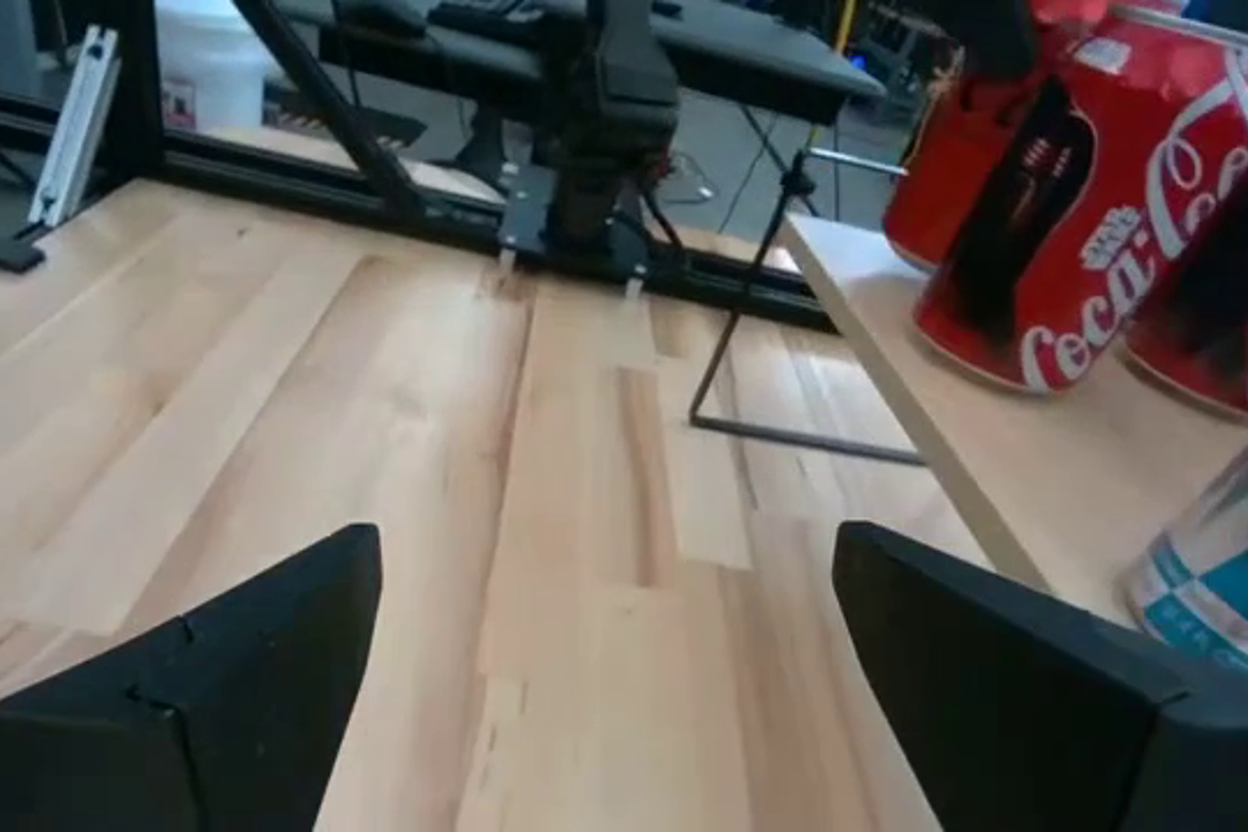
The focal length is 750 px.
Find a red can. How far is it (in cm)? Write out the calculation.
Pixel: (1156, 114)
Opposite edges: (1021, 126), (1179, 251)
Size in the image = √((1179 − 1021)² + (251 − 126)²) = 201 px
Actual size ≈ 6.4 cm
Distance from the camera = focal length × actual size ÷ size in the image = 750 × 6.4 ÷ 201 = 23.9 cm
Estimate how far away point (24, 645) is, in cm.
27.1
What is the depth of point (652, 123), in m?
0.541
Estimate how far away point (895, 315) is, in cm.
32.0
